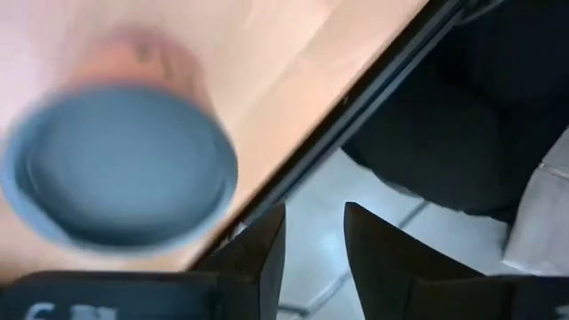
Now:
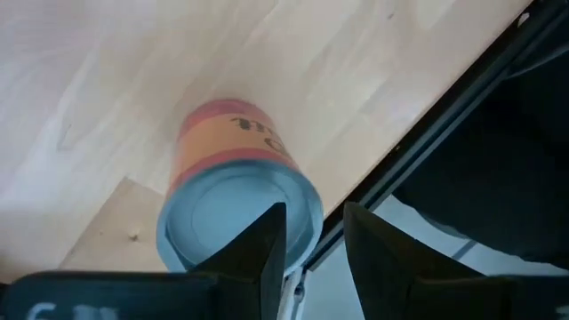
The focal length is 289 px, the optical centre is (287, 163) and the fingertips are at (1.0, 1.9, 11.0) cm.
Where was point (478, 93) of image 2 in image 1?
[430, 38]
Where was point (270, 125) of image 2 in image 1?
[188, 61]
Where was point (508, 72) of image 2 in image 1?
[462, 15]
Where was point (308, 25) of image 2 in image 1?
out of view
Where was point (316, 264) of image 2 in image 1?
[250, 215]
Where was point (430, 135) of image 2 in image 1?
[378, 86]
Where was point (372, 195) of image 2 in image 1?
[315, 152]
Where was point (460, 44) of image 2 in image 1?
out of view
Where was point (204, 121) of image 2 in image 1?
[105, 52]
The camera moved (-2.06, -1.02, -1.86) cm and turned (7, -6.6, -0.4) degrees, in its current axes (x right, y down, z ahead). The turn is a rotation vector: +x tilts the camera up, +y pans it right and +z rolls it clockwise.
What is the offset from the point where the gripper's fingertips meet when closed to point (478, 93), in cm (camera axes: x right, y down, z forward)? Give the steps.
In image 1: (430, 38)
Lens distortion: small
Without the rotation = (430, 38) rotated by (-7, 6.6, 0.4) degrees = (467, 72)
Shift in y = 72 - 93 = -21 px
Pixels from centre = 72 - 163 = -91 px
Depth = (focal length · move down - pixels from centre · move ahead) / shift = (289 · (-1.02) - (-91) · (-1.86)) / (-21) = (-294.78 - 169.26) / (-21) = -464.04 / (-21) = 22.1 cm
Right of the camera ≈ 14.9 cm
Down from the camera ≈ -5.4 cm
Offset = (right, down, depth) - fingertips = (14.9, -5.4, 22.1) - (1.0, 1.9, 11.0) = (13.9, -7.3, 11.1) cm
Would closing now pinch that exact spot? no
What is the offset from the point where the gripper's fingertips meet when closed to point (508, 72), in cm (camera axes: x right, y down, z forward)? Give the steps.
In image 1: (462, 15)
Lens distortion: small
Without the rotation = (462, 15) rotated by (-7, 6.6, 0.4) degrees = (501, 49)
Shift in y = 49 - 72 = -23 px
Pixels from centre = 49 - 163 = -114 px
Depth = (focal length · move down - pixels from centre · move ahead) / shift = (289 · (-1.02) - (-114) · (-1.86)) / (-23) = (-294.78 - 212.04) / (-23) = -506.82 / (-23) = 22.0 cm
Right of the camera ≈ 17.2 cm
Down from the camera ≈ -7.0 cm
Offset = (right, down, depth) - fingertips = (17.2, -7.0, 22.0) - (1.0, 1.9, 11.0) = (16.2, -8.9, 11.0) cm
Would closing now pinch that exact spot? no
